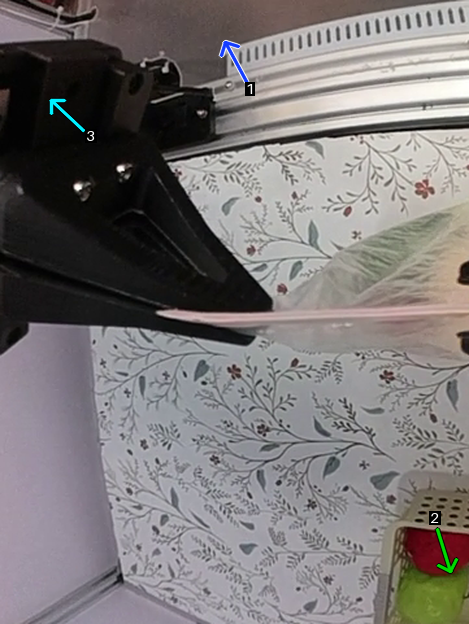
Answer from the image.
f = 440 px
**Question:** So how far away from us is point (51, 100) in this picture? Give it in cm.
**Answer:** 10.8 centimeters

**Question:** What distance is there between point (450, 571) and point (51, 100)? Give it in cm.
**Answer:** 45.4 centimeters

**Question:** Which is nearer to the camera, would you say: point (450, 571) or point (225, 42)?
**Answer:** point (450, 571)

